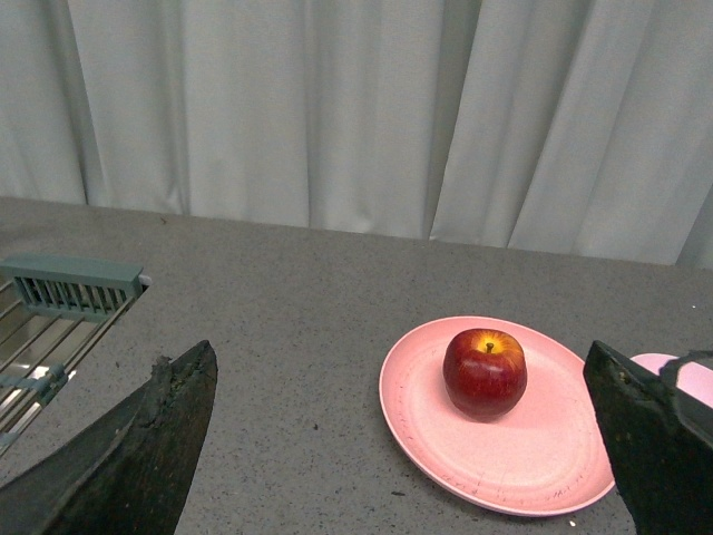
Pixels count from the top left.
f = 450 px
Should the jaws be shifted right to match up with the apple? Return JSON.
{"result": true}

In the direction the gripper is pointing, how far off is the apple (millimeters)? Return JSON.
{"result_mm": 223}

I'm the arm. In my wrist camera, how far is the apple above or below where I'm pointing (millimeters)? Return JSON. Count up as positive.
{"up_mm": -199}

